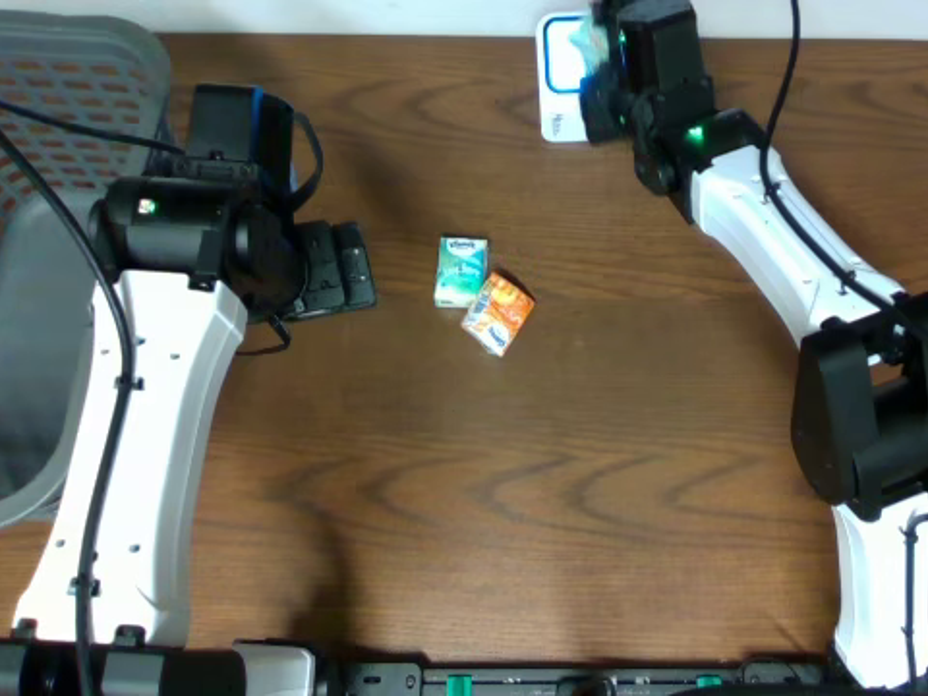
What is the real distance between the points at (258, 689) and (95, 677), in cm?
15.5
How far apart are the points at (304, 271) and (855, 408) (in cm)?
37.8
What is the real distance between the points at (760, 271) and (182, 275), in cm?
36.9
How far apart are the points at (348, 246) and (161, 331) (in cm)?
24.7
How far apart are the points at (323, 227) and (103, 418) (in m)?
0.257
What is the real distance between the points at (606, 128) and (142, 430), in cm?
53.0
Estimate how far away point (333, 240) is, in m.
0.641
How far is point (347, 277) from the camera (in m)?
0.661
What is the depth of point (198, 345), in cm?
44.1
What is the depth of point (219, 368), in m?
0.469
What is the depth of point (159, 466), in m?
0.417
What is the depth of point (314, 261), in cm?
64.0
